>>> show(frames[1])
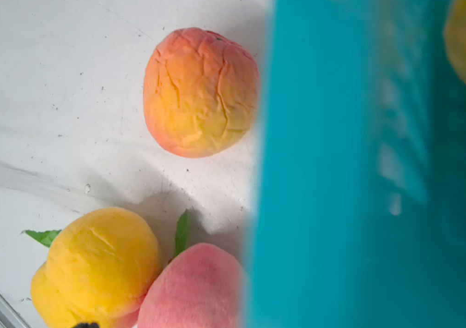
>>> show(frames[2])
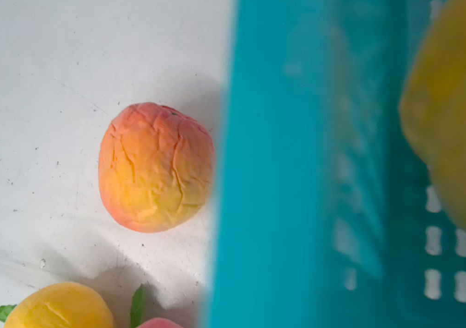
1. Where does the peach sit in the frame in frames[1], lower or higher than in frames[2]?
higher
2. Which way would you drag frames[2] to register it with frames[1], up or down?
up
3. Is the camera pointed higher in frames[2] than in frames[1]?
yes
